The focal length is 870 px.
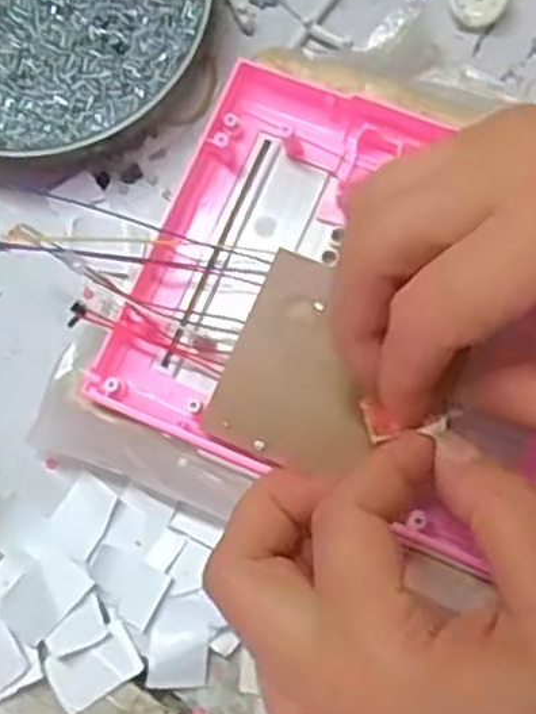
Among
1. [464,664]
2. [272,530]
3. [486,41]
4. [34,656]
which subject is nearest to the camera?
[464,664]

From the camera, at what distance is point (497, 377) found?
0.229m

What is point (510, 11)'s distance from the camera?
1.138 ft

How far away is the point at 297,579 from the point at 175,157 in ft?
0.612

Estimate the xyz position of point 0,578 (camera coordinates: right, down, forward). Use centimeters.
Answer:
(-9.4, 7.8, 31.2)

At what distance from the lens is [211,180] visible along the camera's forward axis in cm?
31.2

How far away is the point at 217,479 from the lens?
291mm

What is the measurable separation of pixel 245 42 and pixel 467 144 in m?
0.169

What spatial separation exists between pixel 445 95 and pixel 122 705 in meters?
0.248

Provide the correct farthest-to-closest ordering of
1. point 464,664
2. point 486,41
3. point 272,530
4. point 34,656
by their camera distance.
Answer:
point 486,41 > point 34,656 > point 272,530 > point 464,664

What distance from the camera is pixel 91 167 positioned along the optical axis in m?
0.344

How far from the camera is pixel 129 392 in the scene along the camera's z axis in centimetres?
29.7

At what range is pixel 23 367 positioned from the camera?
33.8 centimetres

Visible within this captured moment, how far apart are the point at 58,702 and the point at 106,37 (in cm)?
25.0

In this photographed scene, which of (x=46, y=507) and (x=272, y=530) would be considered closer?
(x=272, y=530)

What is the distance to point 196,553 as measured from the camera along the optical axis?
0.317 m

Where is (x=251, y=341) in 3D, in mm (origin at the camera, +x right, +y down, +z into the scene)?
(-6, -5, 294)

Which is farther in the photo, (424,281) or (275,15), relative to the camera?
(275,15)

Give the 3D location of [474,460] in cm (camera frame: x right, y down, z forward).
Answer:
(5.5, 2.8, 23.1)

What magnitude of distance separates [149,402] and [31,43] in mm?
162

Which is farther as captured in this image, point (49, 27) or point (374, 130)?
point (49, 27)

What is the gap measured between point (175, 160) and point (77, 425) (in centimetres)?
11.6

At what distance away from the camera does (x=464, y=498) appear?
0.224m
